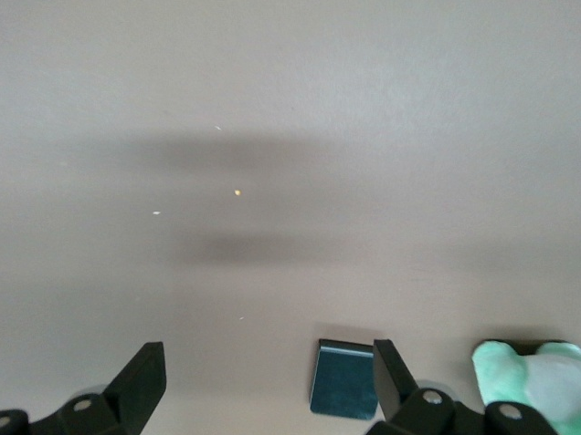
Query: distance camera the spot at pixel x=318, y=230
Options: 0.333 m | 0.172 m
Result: 0.333 m
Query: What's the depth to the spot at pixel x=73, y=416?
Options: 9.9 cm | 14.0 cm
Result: 9.9 cm
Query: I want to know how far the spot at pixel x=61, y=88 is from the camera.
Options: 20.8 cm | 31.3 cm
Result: 31.3 cm
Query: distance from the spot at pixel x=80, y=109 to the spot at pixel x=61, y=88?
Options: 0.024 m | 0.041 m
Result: 0.024 m
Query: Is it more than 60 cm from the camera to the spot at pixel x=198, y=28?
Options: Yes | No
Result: No
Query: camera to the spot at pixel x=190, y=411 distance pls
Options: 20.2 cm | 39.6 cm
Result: 39.6 cm
